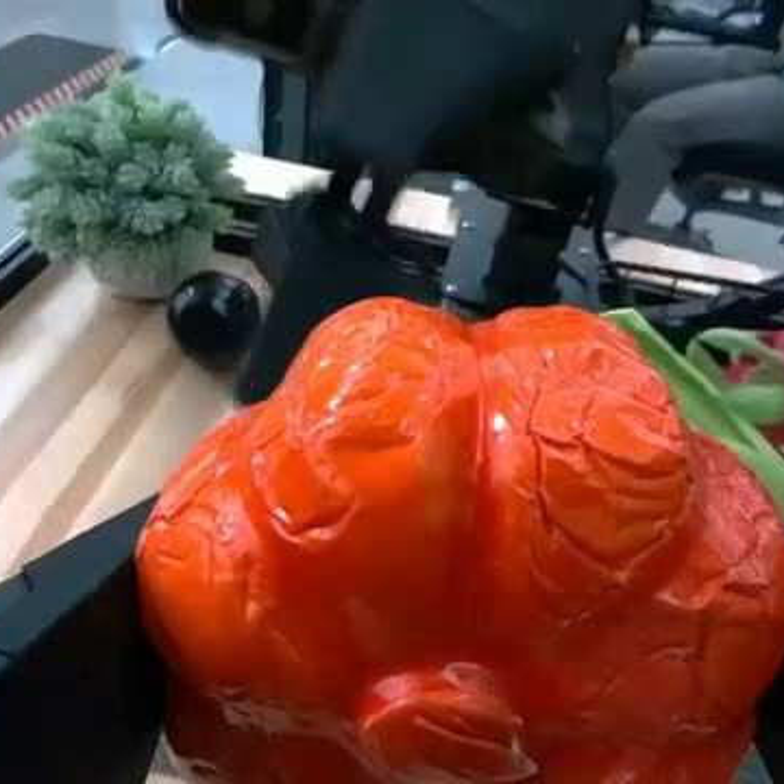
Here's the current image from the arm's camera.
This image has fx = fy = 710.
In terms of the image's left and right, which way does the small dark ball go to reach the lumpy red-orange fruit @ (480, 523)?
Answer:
right
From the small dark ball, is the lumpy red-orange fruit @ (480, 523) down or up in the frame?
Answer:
down
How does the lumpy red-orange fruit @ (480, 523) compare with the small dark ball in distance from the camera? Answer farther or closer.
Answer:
closer
